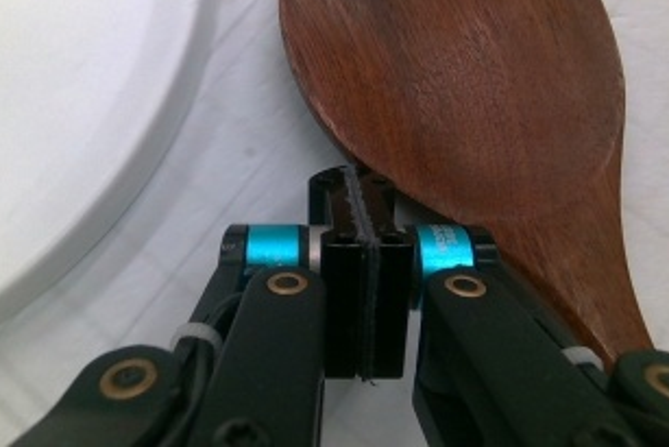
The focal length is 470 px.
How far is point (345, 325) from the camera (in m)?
0.076
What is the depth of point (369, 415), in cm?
10.1
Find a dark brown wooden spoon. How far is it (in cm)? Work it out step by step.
Location: (445, 29)
Opposite edges: (352, 154), (622, 125)
Span in the image = sqrt((622 - 352)^2 + (154 - 125)^2) = 272 px
Actual span ≈ 5.4 cm
Distance = focal length * actual span / span in the image = 470 * 5.4 / 272 = 9.3 cm
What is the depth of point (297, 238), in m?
0.077
